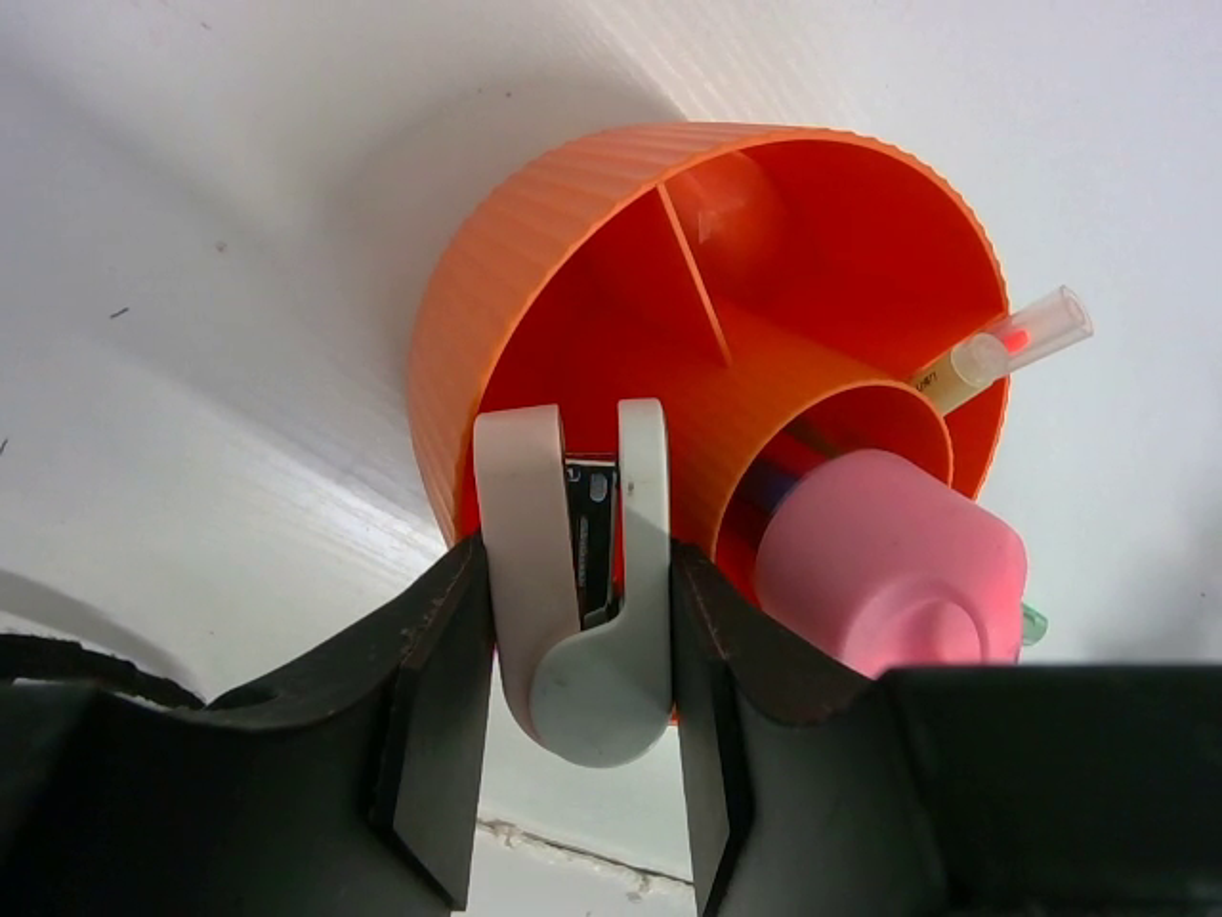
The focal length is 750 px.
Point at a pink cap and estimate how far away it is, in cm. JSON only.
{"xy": [884, 568], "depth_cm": 13.2}
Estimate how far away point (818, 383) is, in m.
0.152
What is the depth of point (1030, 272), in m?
0.318
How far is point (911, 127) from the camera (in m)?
0.264
